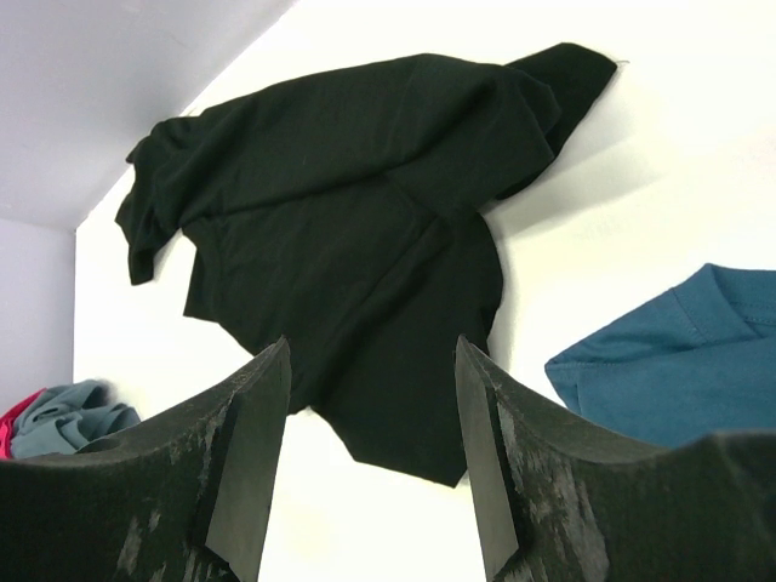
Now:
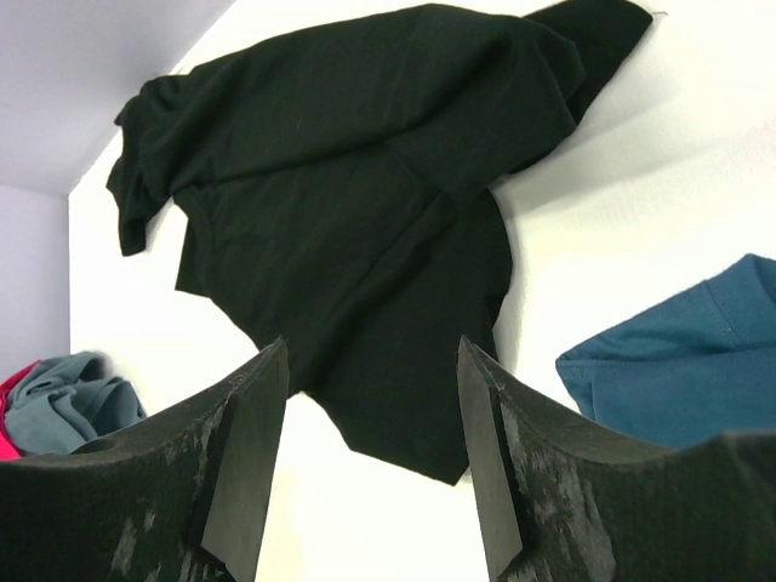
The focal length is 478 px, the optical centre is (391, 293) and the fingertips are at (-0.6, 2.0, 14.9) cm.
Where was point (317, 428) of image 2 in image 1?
[322, 442]
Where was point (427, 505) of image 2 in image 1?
[427, 509]
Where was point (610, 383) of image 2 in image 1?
[593, 382]
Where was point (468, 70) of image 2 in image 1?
[459, 110]
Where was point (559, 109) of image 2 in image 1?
[539, 142]
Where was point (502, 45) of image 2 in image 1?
[489, 88]
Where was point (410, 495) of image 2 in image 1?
[411, 500]
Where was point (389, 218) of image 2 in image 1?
[390, 242]
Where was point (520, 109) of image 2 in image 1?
[505, 142]
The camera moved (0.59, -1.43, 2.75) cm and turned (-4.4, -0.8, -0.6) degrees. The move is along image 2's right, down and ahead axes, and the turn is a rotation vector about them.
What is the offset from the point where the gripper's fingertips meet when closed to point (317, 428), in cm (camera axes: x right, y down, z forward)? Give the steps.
Match in image 1: (322, 442)
Lens distortion: small
Corrected for the turn = (322, 442) rotated by (4.4, 0.8, 0.6) degrees = (329, 402)
Shift in y = 402 - 428 = -26 px
Pixels from centre = 402 - 293 = 109 px
Depth = (focal length × move down - pixels from centre × move ahead) / shift = (478 × (-1.43) - 109 × 2.75) / (-26) = (-683.54 - 299.75) / (-26) = -983.29 / (-26) = 37.8 cm
Right of the camera = (x - centre x) × depth / focal length = (317 - 391) × 37.8 / 478 = -5.9 cm
Down from the camera = (y - centre y) × depth / focal length = (428 - 293) × 37.8 / 478 = 10.7 cm
From the fingertips = (right, down, depth) - fingertips = (-5.9, 10.7, 37.8) - (-0.6, 2.0, 14.9) = (-5.3, 8.7, 22.9) cm
Between the fingers? no
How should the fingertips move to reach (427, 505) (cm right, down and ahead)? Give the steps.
Match in image 1: (427, 509)
Lens distortion: small
Corrected for the turn = (427, 509) rotated by (4.4, 0.8, 0.6) degrees = (430, 467)
Shift in y = 467 - 505 = -38 px
Pixels from centre = 467 - 293 = 174 px
Depth = (focal length × move down - pixels from centre × move ahead) / shift = (478 × (-1.43) - 174 × 2.75) / (-38) = (-683.54 - 478.5) / (-38) = -1162.04 / (-38) = 30.6 cm
Right of the camera = (x - centre x) × depth / focal length = (427 - 391) × 30.6 / 478 = 2.3 cm
Down from the camera = (y - centre y) × depth / focal length = (505 - 293) × 30.6 / 478 = 13.6 cm
From the fingertips = (right, down, depth) - fingertips = (2.3, 13.6, 30.6) - (-0.6, 2.0, 14.9) = (2.9, 11.6, 15.7) cm
Between the fingers? no
